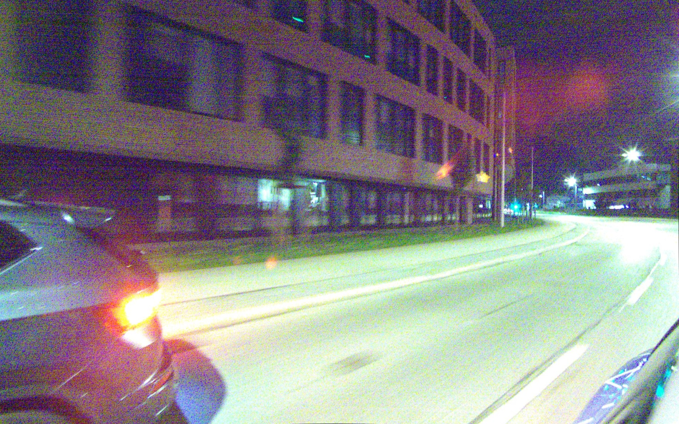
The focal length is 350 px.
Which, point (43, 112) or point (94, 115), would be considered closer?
point (43, 112)

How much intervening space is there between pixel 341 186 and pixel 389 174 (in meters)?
2.66

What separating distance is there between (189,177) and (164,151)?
158 inches

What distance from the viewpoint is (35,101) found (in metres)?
9.23

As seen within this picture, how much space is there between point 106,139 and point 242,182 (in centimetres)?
690

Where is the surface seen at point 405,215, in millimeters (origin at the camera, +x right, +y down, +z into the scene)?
(4878, 510, 24471)

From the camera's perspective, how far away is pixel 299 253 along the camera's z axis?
33.7 ft

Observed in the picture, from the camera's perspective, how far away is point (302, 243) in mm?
12140

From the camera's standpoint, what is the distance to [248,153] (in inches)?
519

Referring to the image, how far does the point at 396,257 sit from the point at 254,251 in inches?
160

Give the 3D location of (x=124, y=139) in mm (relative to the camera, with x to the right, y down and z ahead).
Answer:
(-6301, -1967, 10519)

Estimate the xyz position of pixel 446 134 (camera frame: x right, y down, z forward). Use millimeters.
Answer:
(7412, -4688, 23376)

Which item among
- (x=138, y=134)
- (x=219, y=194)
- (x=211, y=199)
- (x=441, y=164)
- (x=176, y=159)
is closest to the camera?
(x=138, y=134)

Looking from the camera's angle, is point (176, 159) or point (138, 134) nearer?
point (138, 134)

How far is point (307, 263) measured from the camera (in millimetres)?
8735

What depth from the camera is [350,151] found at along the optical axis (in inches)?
660

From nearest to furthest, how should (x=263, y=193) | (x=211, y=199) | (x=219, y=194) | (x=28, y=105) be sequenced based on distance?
(x=28, y=105) → (x=211, y=199) → (x=219, y=194) → (x=263, y=193)

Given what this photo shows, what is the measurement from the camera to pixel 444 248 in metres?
11.9

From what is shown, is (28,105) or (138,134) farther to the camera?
(138,134)

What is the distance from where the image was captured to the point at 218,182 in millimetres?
14345

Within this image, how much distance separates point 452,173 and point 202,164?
13377 millimetres

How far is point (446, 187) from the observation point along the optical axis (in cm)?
2589

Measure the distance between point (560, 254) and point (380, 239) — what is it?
6.04 m
